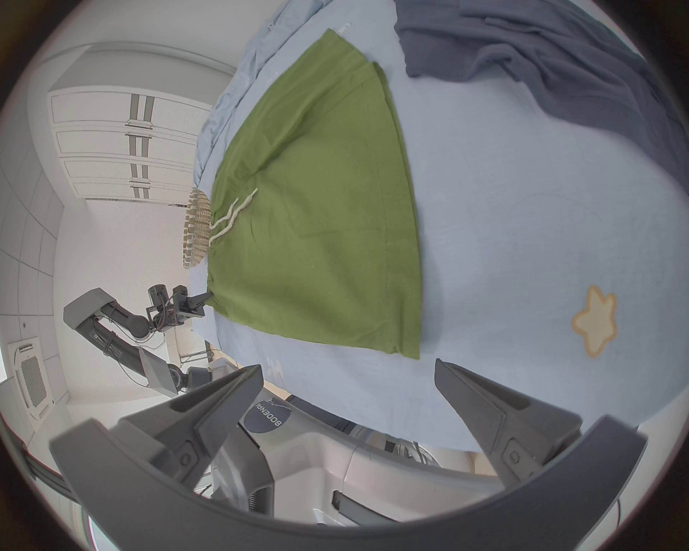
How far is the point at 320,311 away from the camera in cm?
16.2

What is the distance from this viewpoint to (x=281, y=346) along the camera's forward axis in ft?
0.77

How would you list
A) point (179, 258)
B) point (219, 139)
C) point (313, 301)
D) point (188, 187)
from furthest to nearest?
1. point (179, 258)
2. point (188, 187)
3. point (219, 139)
4. point (313, 301)

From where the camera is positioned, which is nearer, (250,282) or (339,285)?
(339,285)

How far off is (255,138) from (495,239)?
298 millimetres

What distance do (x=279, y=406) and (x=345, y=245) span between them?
0.27 meters

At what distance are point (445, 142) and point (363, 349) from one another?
173 mm

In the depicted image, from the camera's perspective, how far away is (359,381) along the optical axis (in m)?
0.15

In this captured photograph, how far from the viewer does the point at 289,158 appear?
21.4cm

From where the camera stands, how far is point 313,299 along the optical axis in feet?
0.56

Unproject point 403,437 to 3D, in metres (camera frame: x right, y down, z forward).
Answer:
(0.052, 0.140, 0.125)

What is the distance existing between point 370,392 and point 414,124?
0.23m

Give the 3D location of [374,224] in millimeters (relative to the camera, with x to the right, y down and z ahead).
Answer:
(23, -38, 135)

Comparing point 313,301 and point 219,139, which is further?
point 219,139

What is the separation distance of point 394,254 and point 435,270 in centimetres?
2.9

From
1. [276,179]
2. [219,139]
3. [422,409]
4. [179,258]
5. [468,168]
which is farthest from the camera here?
[179,258]

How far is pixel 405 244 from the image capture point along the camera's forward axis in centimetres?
11.9

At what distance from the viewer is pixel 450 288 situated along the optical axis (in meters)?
0.11

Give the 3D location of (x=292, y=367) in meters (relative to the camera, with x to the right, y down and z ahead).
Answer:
(-0.066, 0.118, 0.220)

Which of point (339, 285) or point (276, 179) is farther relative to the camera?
point (276, 179)

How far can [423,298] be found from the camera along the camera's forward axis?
118 mm

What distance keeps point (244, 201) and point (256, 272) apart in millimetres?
134

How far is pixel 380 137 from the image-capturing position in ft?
0.43
